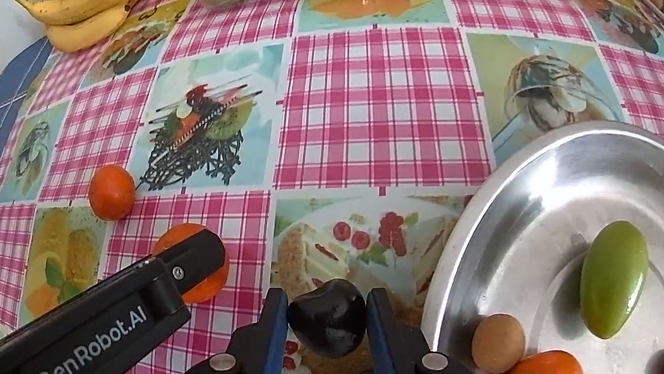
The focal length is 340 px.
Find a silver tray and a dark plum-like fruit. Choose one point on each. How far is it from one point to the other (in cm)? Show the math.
Silver tray: pixel (519, 185), depth ≈ 14.0 cm
Dark plum-like fruit: pixel (328, 318), depth ≈ 11.2 cm
Difference across the image ≈ 10.2 cm
Depth difference = 14.0 - 11.2 = 2.8 cm
Distance = sqrt(difference across the image^2 + depth difference^2) = sqrt(10.2^2 + 2.8^2) = 10.6 cm
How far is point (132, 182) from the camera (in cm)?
20.1
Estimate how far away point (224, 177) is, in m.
0.20
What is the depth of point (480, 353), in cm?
12.8
